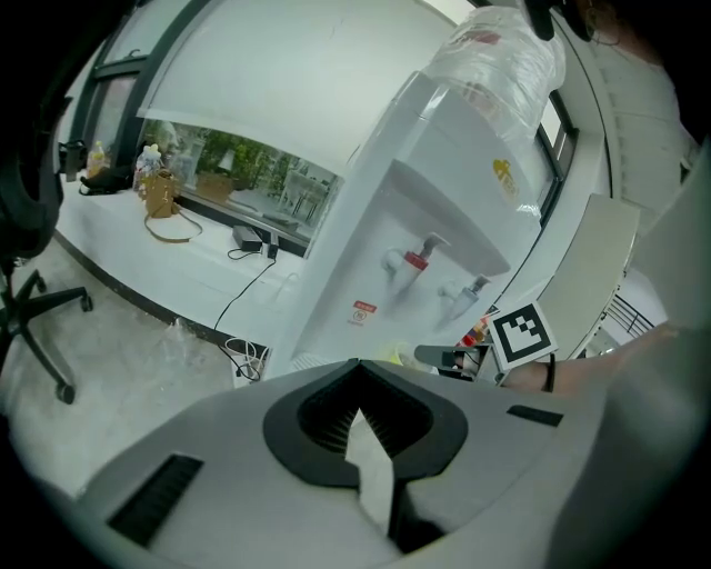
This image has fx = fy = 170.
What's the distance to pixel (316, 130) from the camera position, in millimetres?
Roughly 553 millimetres
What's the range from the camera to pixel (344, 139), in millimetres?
Roughly 591 millimetres
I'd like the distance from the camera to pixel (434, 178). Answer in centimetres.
Roughly 13.5 centimetres
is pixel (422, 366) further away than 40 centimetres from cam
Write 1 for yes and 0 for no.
0
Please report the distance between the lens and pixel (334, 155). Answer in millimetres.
Roughly 620 millimetres
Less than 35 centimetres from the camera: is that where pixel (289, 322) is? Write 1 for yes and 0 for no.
1
